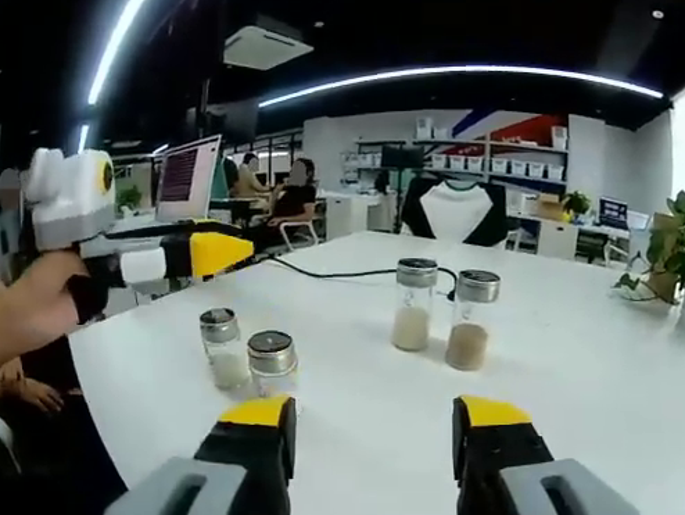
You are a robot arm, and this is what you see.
How far into the scene is the spot at pixel [275, 46], counting from the camera?
(A) 8ft
(B) 3ft
(C) 5ft
(D) 14ft
Answer:
A
Tell me if the spot at pixel [412, 118] is nearer to the camera than 20ft.
(A) Yes
(B) No
Answer:
A
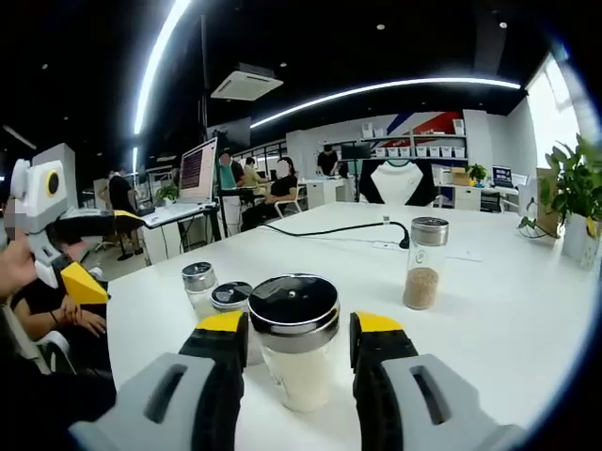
How far into the scene is the spot at pixel [229, 178], counting from the camera?
(A) 6ft
(B) 11ft
Answer:
A
Tell me if the spot at pixel [275, 81] is nearer to the camera than 20ft.
(A) Yes
(B) No
Answer:
A
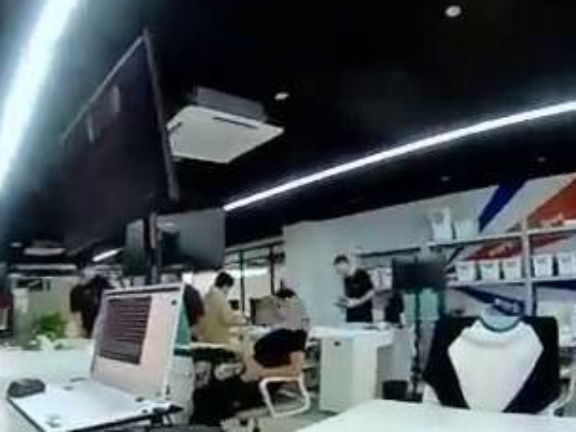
How far into the scene is the spot at pixel [453, 364], counting from the camera?
(A) 17ft
(B) 8ft
(C) 4ft
Answer:
C
Tell me if the spot at pixel [440, 29] is nearer to the camera than 4.4ft.
(A) Yes
(B) No
Answer:
B
